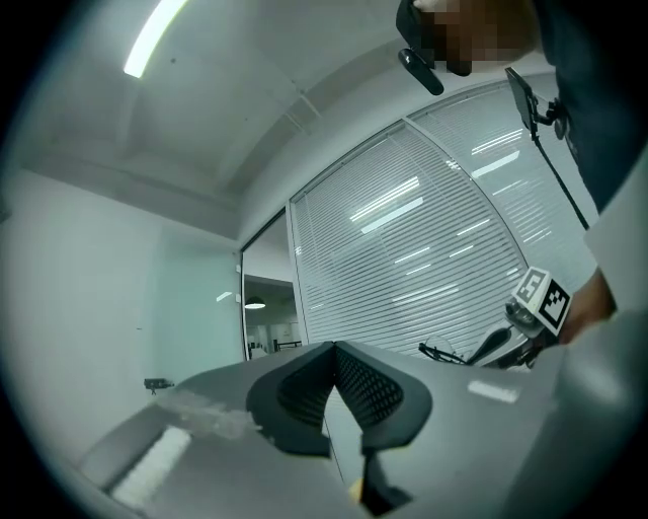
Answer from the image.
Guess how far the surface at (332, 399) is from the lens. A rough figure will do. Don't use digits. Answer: Sixty-four centimetres.
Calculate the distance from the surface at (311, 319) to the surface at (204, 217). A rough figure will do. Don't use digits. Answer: One hundred seventy-five centimetres.
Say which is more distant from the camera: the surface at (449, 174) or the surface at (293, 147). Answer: The surface at (293, 147).
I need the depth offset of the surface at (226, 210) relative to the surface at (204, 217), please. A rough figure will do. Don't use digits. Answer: Thirty-one centimetres.
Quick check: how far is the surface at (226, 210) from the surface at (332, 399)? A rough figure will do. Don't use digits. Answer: Two hundred thirty-one centimetres.
